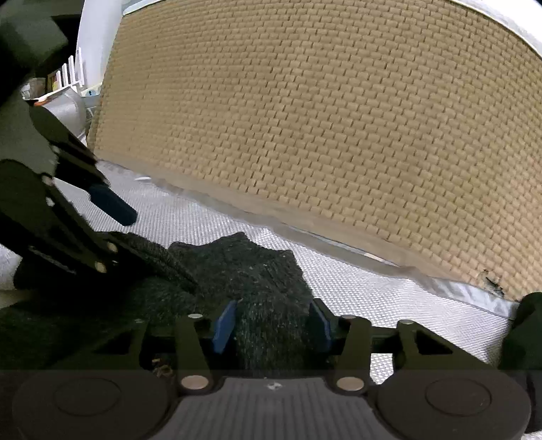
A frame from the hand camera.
Tell me the distance from the camera to the surface at (284,395). Answer in centimetres. Use a full sentence.
Answer:
Along the camera's viewing axis, the surface at (284,395) is 4.8 cm out.
Tell me the distance from the camera to the surface at (410,166). Answer in centimetres. Use a full sentence.
Answer:
Along the camera's viewing axis, the surface at (410,166) is 28.4 cm out.
Tell me the distance from the camera to the surface at (458,60). Answer in centimetres. Use a full sentence.
Answer:
Along the camera's viewing axis, the surface at (458,60) is 21.8 cm out.
Tell me the distance from the camera to the surface at (468,232). Answer in centimetres. Use a full sentence.
Answer:
Along the camera's viewing axis, the surface at (468,232) is 25.8 cm out.
